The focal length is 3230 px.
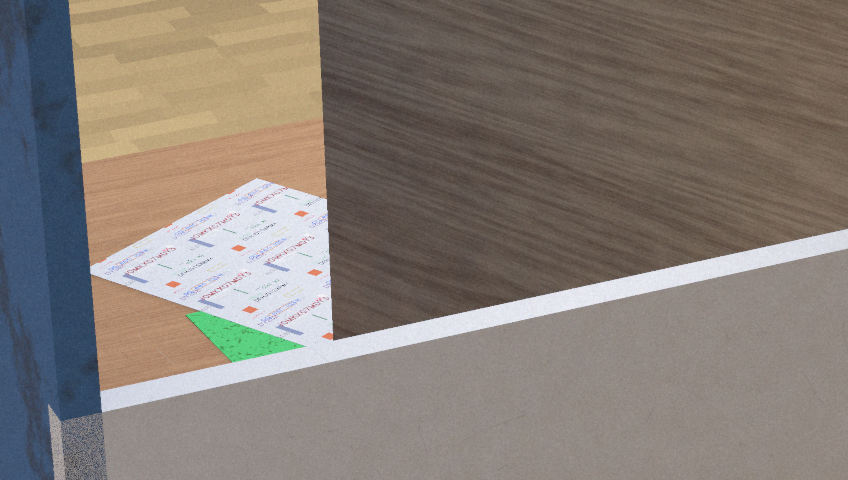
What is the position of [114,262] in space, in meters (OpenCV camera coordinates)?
(-0.241, 0.018, 2.518)

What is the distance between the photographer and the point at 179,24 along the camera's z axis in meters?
4.977

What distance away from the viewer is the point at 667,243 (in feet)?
6.405

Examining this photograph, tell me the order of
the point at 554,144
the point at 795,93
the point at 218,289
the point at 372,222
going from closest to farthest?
1. the point at 795,93
2. the point at 554,144
3. the point at 372,222
4. the point at 218,289

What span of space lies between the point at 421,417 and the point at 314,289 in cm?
90.7

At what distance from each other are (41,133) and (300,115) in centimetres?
322.0

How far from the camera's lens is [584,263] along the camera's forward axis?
2.009 metres

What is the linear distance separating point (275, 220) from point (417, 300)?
0.464 meters

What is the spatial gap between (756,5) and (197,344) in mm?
689

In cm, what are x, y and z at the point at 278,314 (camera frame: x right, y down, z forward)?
(-10.9, 5.6, 242.8)

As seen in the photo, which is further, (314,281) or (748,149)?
(314,281)

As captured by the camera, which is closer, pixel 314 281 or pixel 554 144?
pixel 554 144

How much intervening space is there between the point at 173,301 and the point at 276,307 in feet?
0.263

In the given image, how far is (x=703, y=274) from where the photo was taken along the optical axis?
1604 mm

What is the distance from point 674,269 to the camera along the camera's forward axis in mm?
1610

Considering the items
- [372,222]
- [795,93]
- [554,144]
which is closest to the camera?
[795,93]

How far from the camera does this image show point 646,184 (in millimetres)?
1948

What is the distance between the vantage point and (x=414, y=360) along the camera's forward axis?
1549 millimetres

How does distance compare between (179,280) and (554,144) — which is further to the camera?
(179,280)

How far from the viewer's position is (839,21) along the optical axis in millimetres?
1799

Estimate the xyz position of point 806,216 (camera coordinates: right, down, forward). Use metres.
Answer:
(0.221, -0.014, 1.866)

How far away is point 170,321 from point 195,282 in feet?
0.214

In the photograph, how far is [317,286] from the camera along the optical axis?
2469 mm
